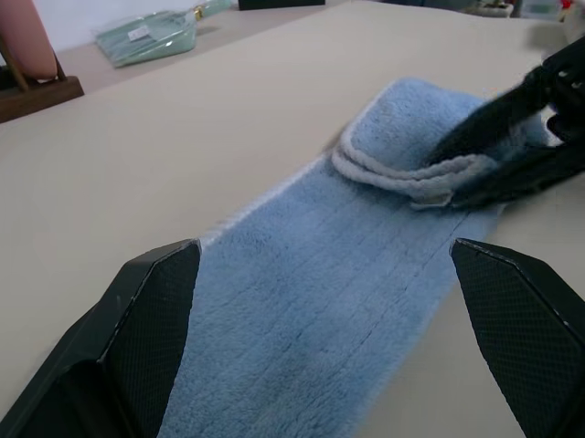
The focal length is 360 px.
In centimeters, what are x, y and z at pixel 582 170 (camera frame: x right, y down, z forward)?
(14.8, -2.6, 18.2)

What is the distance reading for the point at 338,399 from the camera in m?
0.132

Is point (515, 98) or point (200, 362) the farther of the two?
point (515, 98)

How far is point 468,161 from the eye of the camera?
19.8cm

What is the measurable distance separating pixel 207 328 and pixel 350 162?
5.46 inches

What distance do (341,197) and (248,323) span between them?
102 millimetres

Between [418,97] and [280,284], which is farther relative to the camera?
[418,97]

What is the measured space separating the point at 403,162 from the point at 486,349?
164 millimetres

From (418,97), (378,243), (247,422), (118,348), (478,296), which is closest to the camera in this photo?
(118,348)

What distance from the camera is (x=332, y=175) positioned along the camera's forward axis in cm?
24.1

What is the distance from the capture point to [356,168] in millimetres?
228

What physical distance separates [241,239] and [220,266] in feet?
0.071

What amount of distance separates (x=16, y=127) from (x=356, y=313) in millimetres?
369

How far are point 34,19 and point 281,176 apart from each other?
315 millimetres

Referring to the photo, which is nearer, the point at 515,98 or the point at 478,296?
the point at 478,296

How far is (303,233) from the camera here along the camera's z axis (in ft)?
0.651

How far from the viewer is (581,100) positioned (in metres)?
0.180

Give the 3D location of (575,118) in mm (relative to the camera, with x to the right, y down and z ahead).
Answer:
(148, -54, 186)

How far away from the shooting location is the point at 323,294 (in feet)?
0.546

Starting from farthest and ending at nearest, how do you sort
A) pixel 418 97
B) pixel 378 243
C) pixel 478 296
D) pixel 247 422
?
pixel 418 97, pixel 378 243, pixel 247 422, pixel 478 296

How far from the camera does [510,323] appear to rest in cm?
7.4

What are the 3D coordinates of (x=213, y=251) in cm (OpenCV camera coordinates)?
(-4.1, 1.6, 18.9)

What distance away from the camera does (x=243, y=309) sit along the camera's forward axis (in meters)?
0.161
